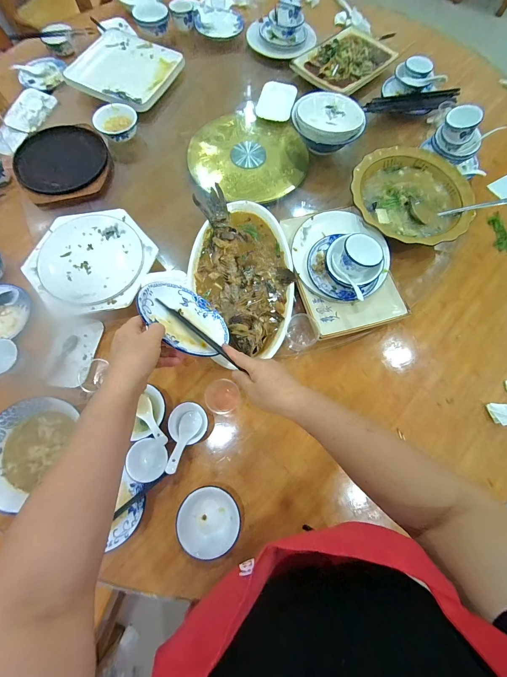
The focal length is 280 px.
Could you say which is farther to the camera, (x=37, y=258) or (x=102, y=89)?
(x=102, y=89)

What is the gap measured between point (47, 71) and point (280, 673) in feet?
4.64

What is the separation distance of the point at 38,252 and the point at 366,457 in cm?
72.6

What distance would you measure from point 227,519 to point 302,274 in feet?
1.65

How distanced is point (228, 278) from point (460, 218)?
1.810 feet

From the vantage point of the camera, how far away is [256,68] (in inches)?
34.46

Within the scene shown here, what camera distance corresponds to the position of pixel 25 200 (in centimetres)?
65.7

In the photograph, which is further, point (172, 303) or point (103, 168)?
point (103, 168)

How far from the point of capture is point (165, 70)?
31.14 inches

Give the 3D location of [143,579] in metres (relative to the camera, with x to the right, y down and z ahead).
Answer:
(-0.196, 0.428, 0.497)

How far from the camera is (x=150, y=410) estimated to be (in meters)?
0.56

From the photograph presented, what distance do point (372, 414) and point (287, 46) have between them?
3.543 feet

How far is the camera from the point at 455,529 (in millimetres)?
273

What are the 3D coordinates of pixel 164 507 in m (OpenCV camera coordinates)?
(-0.170, 0.322, 0.535)

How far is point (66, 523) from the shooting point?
9.81 inches

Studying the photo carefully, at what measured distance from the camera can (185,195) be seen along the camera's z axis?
2.449 ft

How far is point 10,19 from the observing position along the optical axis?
134.9 cm

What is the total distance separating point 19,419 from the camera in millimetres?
535

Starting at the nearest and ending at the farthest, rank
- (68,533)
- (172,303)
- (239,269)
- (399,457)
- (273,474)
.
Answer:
(68,533), (399,457), (172,303), (273,474), (239,269)

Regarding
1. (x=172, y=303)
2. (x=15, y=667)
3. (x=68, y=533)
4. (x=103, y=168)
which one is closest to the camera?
(x=15, y=667)

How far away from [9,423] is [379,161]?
0.96 m

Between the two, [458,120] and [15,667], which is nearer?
[15,667]

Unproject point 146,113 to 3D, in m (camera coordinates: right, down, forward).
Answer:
(-0.302, -0.632, 0.787)
